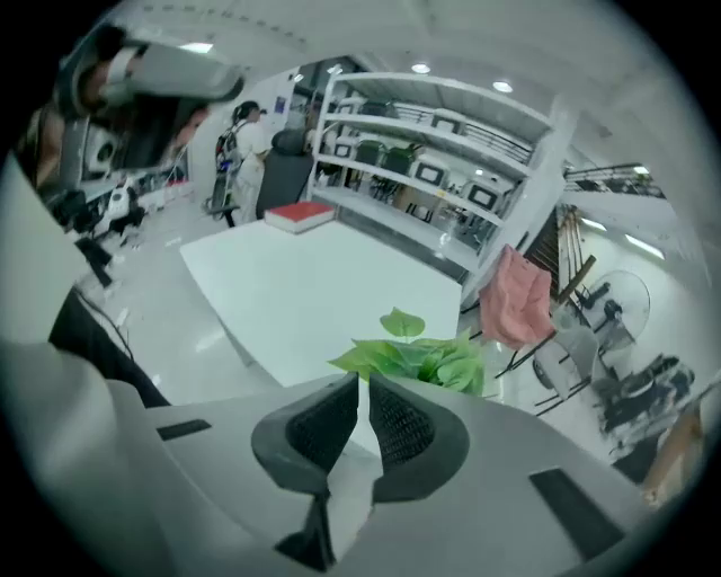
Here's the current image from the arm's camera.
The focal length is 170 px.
### How far does pixel (412, 234) lie from the point of view of this shot?
145.3 centimeters

### which is nearer, pixel (242, 338) or pixel (501, 219)
Pixel (242, 338)

### What's the camera's distance to pixel (444, 179)?
119.1 centimeters

### Kindly provide the distance between pixel (478, 196) and pixel (412, 234).
65.4 centimeters

### Would you say pixel (254, 329) or pixel (521, 267) is farther from the camera?
Pixel (521, 267)

### Estimate how far from the lens pixel (478, 196) is.
114.6 centimeters

